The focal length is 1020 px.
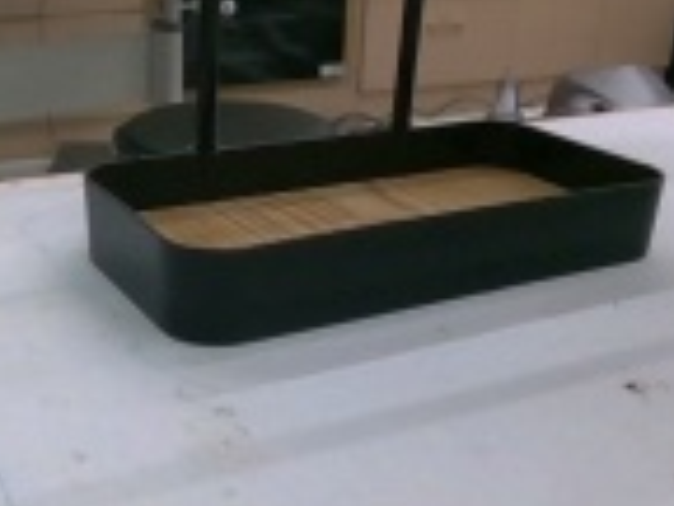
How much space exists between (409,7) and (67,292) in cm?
18.1

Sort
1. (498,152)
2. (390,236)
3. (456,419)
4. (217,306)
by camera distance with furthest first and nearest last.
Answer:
(498,152) → (390,236) → (217,306) → (456,419)

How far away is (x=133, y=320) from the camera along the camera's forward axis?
31.0 centimetres

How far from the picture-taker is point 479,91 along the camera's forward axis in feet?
10.81

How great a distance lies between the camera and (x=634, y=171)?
1.312 ft

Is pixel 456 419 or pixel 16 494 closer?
pixel 16 494

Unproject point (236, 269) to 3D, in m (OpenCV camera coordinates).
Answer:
(-0.030, 0.005, 0.291)

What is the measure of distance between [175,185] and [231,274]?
0.10 m

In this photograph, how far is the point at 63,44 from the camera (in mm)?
1935

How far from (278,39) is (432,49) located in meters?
0.49

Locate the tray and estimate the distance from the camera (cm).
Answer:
(381, 250), 31.6 cm

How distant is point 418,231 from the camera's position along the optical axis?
323 millimetres

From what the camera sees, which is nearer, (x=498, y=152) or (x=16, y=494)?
(x=16, y=494)

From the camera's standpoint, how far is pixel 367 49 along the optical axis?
3045 millimetres

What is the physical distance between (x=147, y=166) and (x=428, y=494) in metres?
0.18

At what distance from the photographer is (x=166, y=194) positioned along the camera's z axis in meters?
0.38

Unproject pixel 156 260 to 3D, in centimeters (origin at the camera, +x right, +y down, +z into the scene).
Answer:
(-5.4, 0.2, 29.8)

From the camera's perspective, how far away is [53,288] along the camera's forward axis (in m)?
0.33
